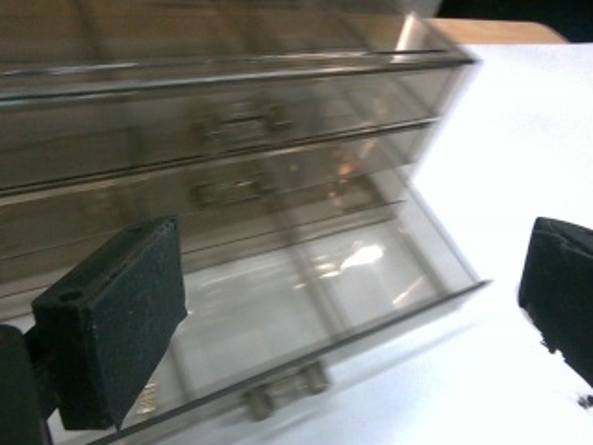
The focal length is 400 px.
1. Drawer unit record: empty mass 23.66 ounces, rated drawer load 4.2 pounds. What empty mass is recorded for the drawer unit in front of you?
23.66 ounces
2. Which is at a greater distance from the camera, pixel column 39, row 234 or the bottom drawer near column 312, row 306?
bottom drawer near column 312, row 306
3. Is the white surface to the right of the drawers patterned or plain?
Plain, with no clear pattern
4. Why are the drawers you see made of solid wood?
They aren't wood; they look like clear, see-through plastic.
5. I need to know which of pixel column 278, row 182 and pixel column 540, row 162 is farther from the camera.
pixel column 540, row 162
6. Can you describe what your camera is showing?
A clear plastic set of stacked drawers stands on a white surface, with the lowest drawer pulled open and my black gripper fingers at the edges of the view.
